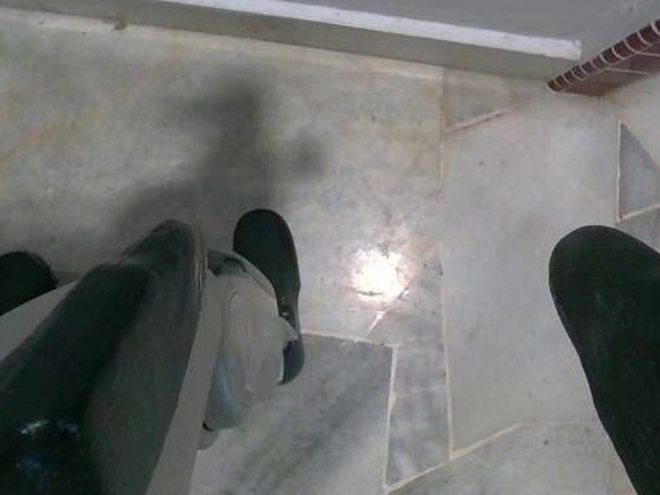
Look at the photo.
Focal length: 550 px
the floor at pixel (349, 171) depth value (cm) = 63
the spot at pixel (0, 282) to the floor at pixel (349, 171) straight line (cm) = 41
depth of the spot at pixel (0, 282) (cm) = 61
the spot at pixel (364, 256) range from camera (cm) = 64
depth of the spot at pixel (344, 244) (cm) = 63
